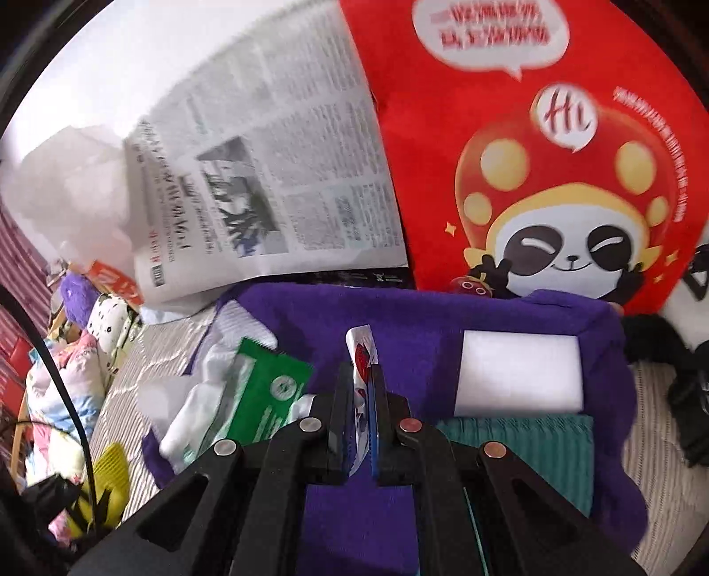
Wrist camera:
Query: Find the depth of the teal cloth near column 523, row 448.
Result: around 3.9 inches
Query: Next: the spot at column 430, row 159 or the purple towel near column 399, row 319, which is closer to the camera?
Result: the spot at column 430, row 159
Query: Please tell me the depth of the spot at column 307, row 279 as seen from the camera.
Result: around 9.3 inches
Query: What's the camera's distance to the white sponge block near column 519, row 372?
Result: around 5.3 inches
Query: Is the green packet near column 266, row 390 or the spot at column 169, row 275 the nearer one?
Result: the green packet near column 266, row 390
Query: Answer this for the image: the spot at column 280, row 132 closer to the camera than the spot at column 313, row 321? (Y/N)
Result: Y
